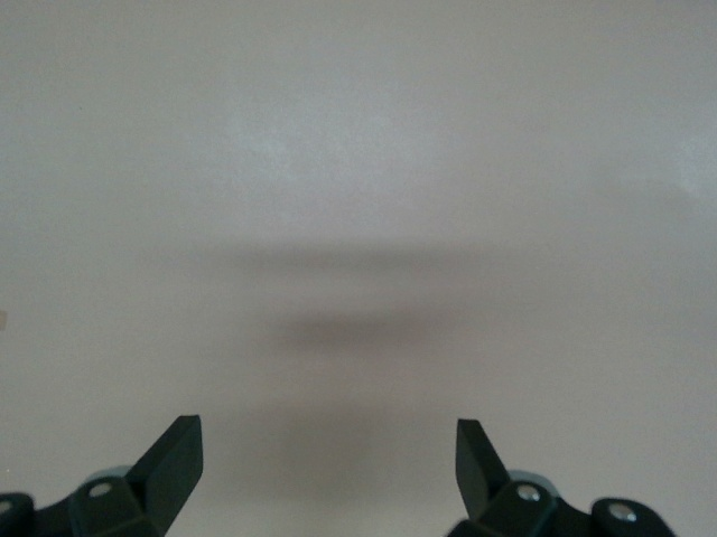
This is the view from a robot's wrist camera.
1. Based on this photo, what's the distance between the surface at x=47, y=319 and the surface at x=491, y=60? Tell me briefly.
roughly 0.581 m
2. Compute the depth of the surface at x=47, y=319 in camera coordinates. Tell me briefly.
0.492 m from the camera.
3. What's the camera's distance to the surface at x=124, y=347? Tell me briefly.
Roughly 0.503 m.
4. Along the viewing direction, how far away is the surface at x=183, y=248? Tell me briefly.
Close to 0.489 m.
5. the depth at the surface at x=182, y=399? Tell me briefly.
That's 0.518 m.
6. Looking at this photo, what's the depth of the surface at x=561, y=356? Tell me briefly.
0.545 m or so.
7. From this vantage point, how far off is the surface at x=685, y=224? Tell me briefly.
Around 0.528 m.
